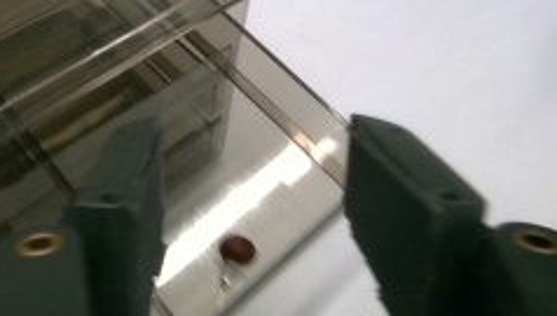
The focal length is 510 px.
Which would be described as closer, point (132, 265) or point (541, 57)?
point (132, 265)

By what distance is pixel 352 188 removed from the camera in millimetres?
100

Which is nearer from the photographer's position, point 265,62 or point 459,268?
point 459,268

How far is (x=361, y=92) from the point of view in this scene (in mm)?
290

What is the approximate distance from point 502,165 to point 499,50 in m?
0.084

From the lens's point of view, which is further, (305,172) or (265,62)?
(305,172)

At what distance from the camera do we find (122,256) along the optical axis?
0.073 meters

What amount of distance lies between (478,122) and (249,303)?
0.163 m

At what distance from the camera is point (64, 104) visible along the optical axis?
13.3cm

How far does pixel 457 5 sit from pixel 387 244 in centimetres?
29.1

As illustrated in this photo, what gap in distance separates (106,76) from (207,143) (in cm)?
9.7

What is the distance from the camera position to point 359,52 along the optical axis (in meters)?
0.305

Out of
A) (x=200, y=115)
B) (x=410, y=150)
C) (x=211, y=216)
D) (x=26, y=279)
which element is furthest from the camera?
(x=211, y=216)

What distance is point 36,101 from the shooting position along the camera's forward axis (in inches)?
5.11

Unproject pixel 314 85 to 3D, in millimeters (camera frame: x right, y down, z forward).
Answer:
(19, -41, 288)

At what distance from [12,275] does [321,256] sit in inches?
7.29

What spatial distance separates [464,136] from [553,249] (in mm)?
223

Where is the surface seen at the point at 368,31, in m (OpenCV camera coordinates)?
(0.053, -0.077, 0.315)

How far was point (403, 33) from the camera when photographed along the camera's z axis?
31.9 centimetres

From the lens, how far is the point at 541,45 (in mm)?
335

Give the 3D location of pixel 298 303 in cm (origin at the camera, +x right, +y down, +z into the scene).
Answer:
(0.7, 6.2, 22.5)

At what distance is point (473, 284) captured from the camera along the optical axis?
80 millimetres

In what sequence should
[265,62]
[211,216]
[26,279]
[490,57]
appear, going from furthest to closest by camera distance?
[490,57], [211,216], [265,62], [26,279]
